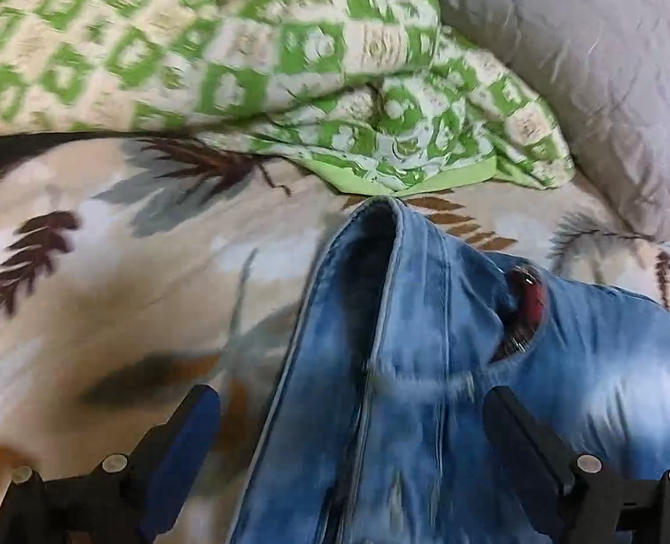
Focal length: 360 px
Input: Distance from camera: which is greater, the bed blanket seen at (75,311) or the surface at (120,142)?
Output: surface at (120,142)
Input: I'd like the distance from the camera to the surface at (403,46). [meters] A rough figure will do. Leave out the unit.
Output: 0.22
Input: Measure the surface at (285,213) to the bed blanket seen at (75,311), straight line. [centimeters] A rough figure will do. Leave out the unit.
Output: 15
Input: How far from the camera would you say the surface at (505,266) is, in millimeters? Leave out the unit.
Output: 217
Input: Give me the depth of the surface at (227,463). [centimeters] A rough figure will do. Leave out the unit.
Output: 15
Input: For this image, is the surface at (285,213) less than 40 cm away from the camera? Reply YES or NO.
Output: YES
